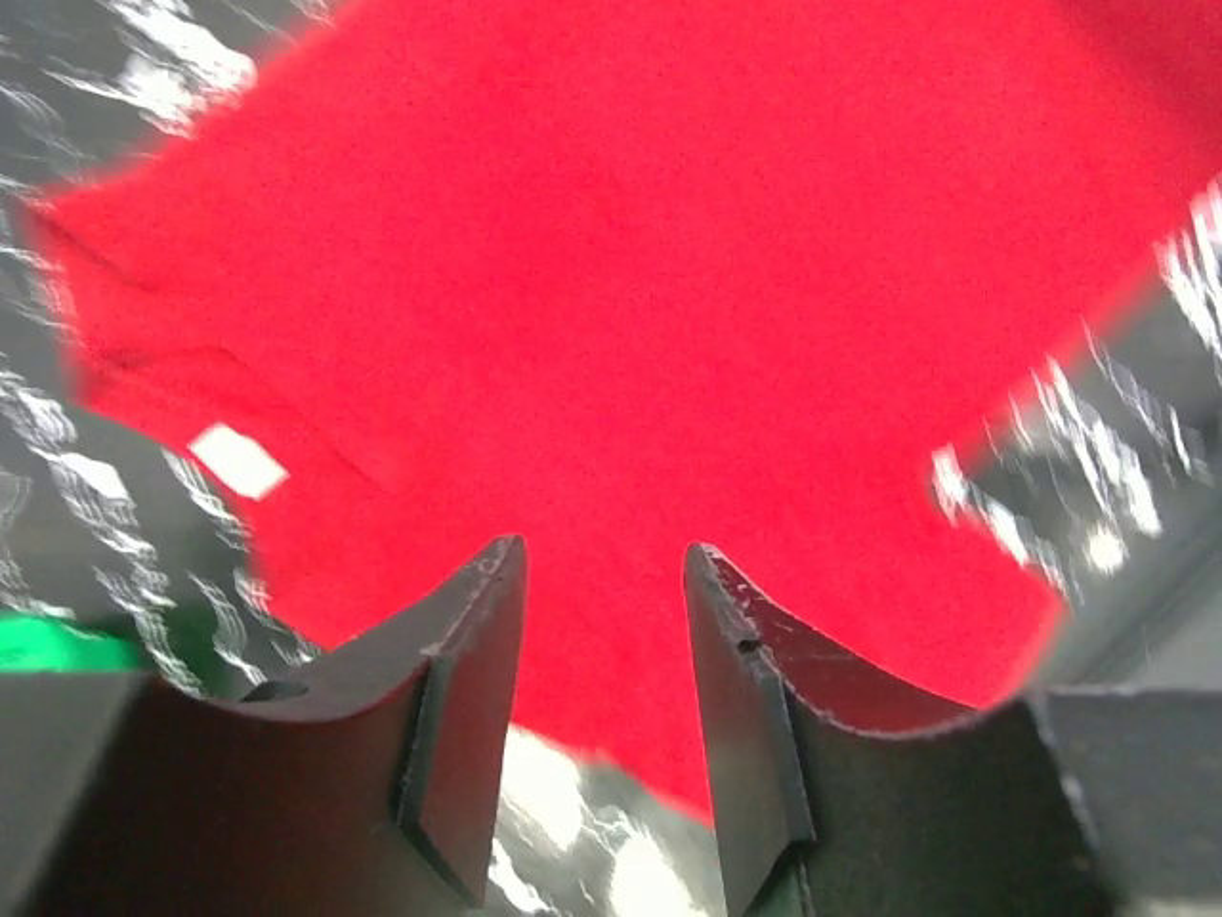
Hey, how wide's the small white label located at (243, 467) in centimeters? 2.7 centimeters
The small white label located at (243, 467) from the red cloth located at (617, 281), distance in centimeters? 20.7 centimeters
Can you estimate how long the small white label located at (243, 467) is in centimeters? 4.5 centimeters
What's the distance from my viewpoint to the red cloth located at (617, 281) in centimeters? 37.5 centimeters
